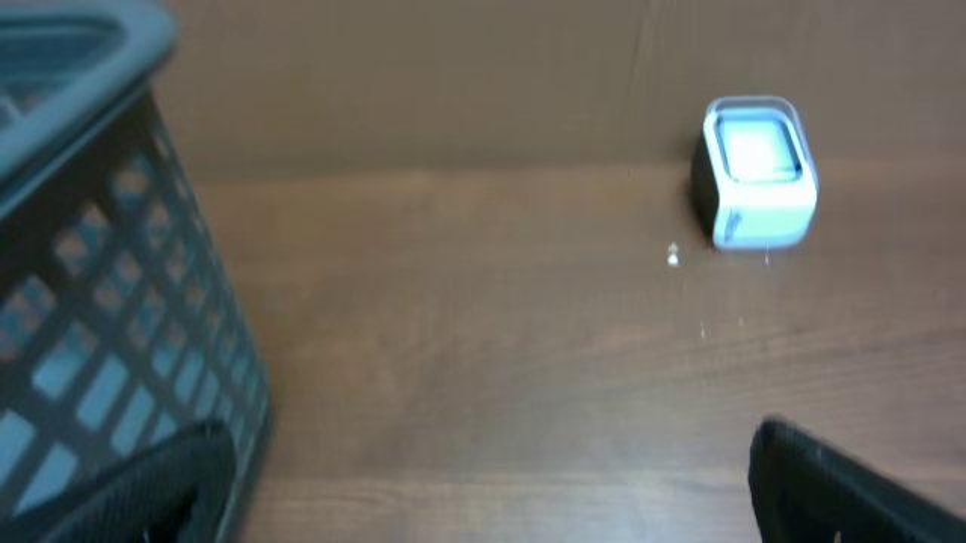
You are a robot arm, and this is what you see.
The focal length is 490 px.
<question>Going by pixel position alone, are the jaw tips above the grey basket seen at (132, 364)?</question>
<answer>no</answer>
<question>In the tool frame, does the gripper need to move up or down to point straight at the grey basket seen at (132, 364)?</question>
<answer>down</answer>
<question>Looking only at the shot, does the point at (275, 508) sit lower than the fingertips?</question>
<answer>yes</answer>
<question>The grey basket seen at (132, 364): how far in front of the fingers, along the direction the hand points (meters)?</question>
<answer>roughly 0.089 m</answer>
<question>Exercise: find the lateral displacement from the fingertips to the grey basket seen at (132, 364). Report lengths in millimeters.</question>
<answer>143 mm to the left</answer>
